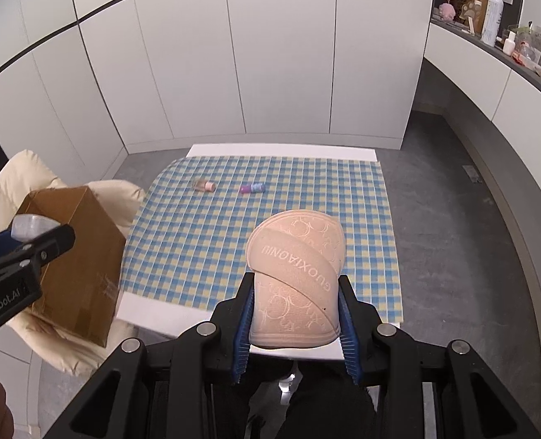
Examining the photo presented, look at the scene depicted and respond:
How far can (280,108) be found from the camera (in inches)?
49.37

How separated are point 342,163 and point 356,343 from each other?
0.617 metres

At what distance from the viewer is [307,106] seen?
1.226 metres

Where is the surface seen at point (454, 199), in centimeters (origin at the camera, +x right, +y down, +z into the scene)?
(96.7, -10.6, 109.2)

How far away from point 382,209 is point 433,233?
66.6cm

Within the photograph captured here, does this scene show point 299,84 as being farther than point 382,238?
Yes

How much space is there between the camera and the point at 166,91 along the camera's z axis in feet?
3.950

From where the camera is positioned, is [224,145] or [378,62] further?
[378,62]

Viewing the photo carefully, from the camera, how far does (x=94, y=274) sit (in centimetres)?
43.3

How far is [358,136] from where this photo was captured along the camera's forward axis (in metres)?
1.330

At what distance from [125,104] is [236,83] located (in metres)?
0.735

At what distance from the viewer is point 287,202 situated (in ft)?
1.880

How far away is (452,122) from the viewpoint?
1471 millimetres

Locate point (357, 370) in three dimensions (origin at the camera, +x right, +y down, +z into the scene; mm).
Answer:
(25, 45, 62)

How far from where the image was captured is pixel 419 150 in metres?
1.341

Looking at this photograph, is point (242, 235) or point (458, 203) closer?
point (242, 235)

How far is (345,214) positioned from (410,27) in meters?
0.992

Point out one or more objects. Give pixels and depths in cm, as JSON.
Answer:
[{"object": "pink slipper", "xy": [298, 269], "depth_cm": 9.9}]
